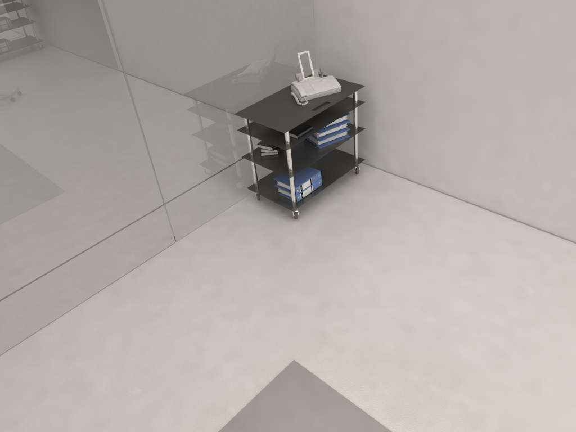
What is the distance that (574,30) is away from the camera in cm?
301

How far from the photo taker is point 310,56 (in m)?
4.49

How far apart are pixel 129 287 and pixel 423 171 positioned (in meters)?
2.63

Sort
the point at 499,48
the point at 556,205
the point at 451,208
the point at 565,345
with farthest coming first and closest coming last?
the point at 451,208
the point at 556,205
the point at 499,48
the point at 565,345

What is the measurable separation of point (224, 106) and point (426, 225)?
1879 mm

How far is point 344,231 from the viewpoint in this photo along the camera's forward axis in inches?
159

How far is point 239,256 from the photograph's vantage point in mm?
3926

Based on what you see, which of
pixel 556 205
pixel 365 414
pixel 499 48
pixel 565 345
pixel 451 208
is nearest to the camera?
pixel 365 414

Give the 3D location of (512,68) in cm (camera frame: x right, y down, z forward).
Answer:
(152, -100, 338)

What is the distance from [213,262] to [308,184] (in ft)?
3.39

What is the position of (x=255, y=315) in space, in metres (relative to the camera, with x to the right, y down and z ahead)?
(-0.23, 0.69, 3.42)

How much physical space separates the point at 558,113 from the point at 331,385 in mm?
2313

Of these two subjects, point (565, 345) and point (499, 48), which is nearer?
point (565, 345)

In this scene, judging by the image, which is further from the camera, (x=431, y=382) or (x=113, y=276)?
(x=113, y=276)

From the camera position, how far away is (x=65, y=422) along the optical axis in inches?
115

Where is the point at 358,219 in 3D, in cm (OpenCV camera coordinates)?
(59, 3, 415)

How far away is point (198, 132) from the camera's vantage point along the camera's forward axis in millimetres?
3879

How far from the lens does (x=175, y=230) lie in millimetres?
4084

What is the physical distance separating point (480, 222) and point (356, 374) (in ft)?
5.73

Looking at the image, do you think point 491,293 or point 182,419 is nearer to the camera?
point 182,419

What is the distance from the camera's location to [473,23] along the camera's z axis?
3413mm

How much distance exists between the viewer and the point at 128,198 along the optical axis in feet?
11.9

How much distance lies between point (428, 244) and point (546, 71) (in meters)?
1.43
